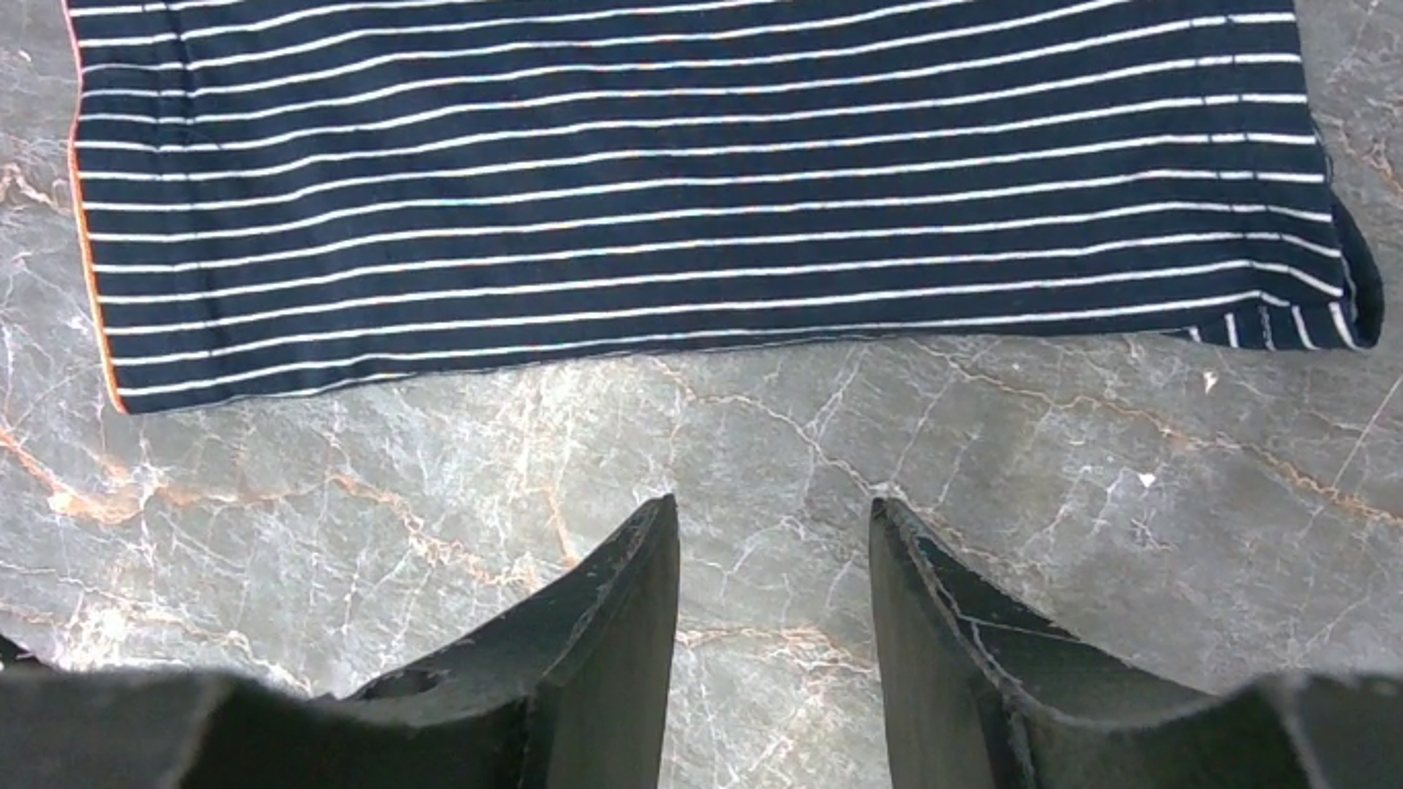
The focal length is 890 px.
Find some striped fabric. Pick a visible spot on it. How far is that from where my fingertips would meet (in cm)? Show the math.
Where the fingertips would meet: pixel (772, 516), depth ≈ 15.0 cm
Striped fabric: pixel (469, 144), depth ≈ 19.8 cm
Ahead = object depth − fingertip depth = 19.8 − 15.0 = 4.8 cm
Right of the fingertips ≈ -6.9 cm
Down from the fingertips ≈ -7.7 cm
Straight-line distance = √(ahead² + right² + down²) = √(4.8² + (-6.9)² + (-7.7)²) = 11.4 cm
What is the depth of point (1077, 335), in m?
0.188
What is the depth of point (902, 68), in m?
0.185
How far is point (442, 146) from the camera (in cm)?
19.9
